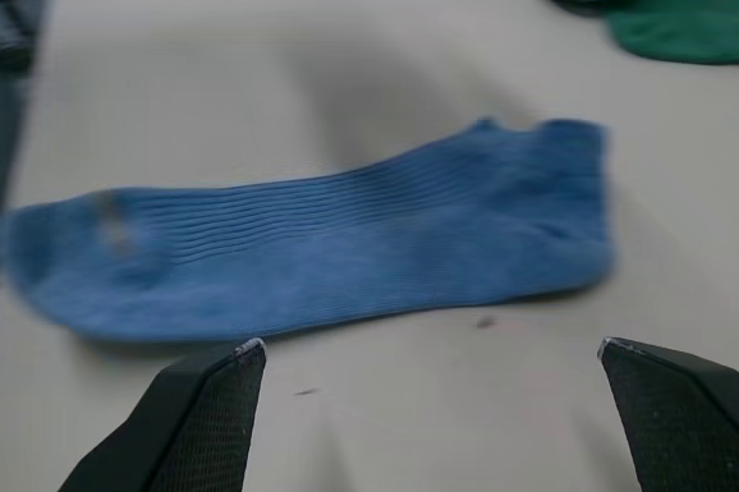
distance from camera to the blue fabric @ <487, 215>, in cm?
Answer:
The camera sees the blue fabric @ <487, 215> at a depth of 18.7 centimetres.
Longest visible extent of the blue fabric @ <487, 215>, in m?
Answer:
Tip to tip, the blue fabric @ <487, 215> measures about 0.205 metres.
